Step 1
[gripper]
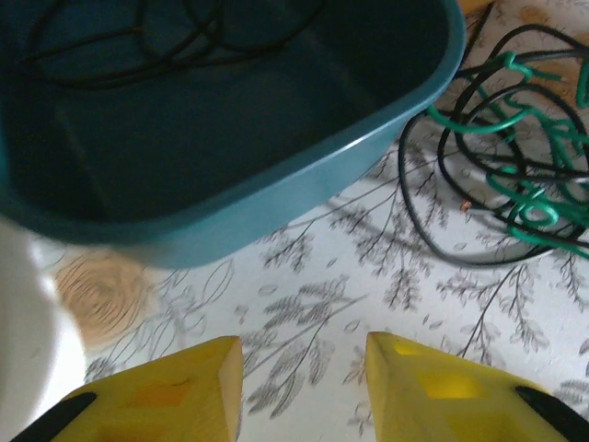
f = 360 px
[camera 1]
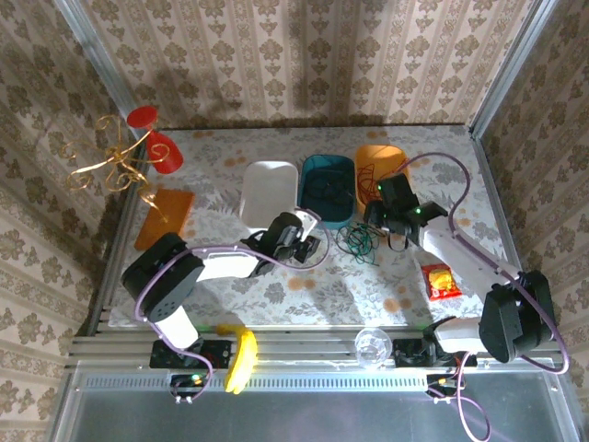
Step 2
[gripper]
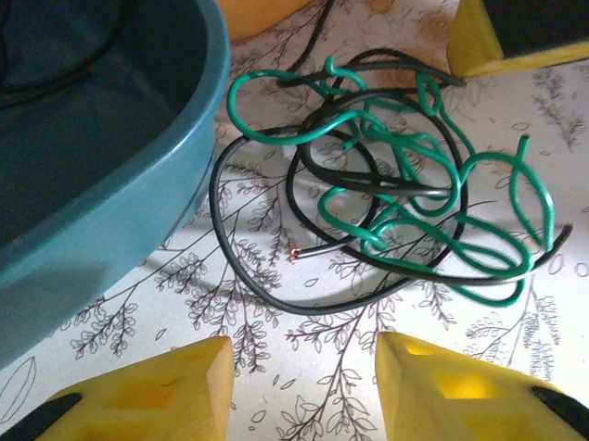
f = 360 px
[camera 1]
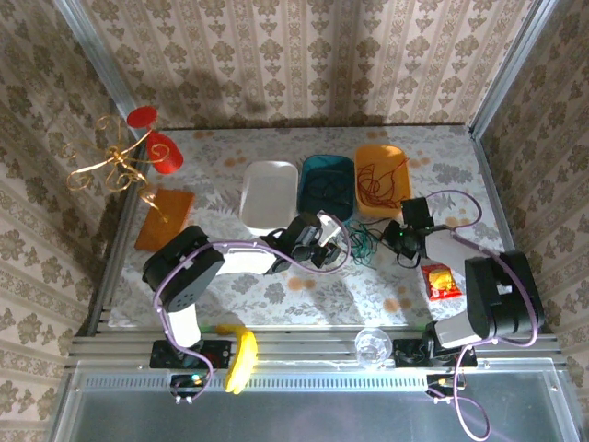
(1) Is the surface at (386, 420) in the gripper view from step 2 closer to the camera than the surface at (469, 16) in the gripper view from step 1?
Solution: yes
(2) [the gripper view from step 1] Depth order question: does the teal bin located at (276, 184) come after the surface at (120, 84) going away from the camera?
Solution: no
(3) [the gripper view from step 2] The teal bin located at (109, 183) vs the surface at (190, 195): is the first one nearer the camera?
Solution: yes
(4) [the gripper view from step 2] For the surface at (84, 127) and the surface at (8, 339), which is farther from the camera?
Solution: surface at (84, 127)
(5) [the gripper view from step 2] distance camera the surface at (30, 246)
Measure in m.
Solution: 0.073
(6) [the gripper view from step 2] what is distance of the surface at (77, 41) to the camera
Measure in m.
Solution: 0.172
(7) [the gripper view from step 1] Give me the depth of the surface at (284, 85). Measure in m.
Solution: 0.187
